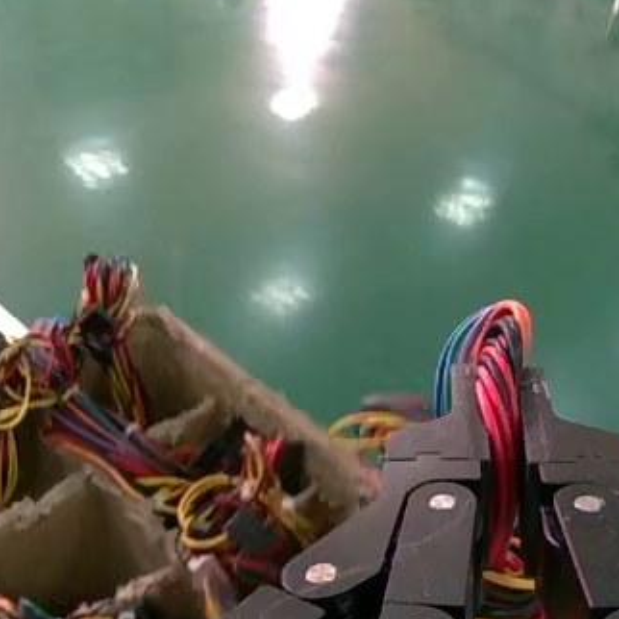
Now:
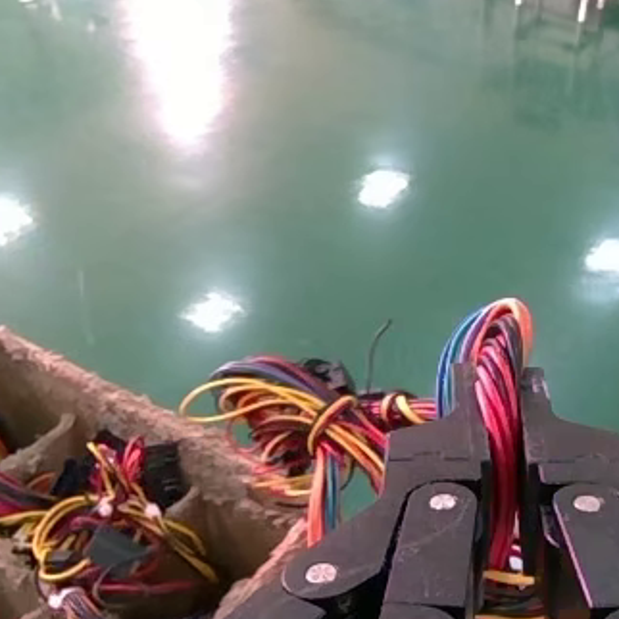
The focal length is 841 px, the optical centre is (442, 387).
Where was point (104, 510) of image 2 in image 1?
[245, 494]
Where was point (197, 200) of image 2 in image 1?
[290, 190]
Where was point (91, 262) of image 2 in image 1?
[187, 231]
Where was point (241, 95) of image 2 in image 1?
[354, 96]
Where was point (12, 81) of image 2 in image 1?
[143, 45]
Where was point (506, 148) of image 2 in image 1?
[599, 194]
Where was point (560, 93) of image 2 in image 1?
out of view
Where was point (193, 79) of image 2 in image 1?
[311, 73]
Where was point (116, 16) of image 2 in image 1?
out of view
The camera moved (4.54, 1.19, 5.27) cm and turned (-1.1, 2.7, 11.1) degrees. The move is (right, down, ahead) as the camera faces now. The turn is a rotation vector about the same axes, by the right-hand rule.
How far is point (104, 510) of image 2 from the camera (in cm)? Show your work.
Same point in image 1: (245, 494)
Lens distortion: small
Without the rotation = (245, 494) rotated by (1.1, -2.7, -11.1) degrees = (227, 519)
Parallax in x = 227 - 104 = 123 px
Pixels from centre = 227 - 442 = -215 px
Depth = (focal length * move right - pixels from centre * move ahead) / parallax = (841 * 4.54 - (-215) * 5.27) / 123 = (3818.14 - (-1133.05)) / 123 = 4951.19 / 123 = 40.3 cm
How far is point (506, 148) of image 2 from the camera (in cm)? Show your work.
Same point in image 1: (599, 194)
Lens distortion: small
Without the rotation = (599, 194) rotated by (1.1, -2.7, -11.1) degrees = (518, 156)
Parallax in x = 518 - 506 = 12 px
Pixels from centre = 518 - 442 = 76 px
Depth = (focal length * move right - pixels from centre * move ahead) / parallax = (841 * 4.54 - 76 * 5.27) / 12 = (3818.14 - 400.52) / 12 = 3417.62 / 12 = 284.8 cm
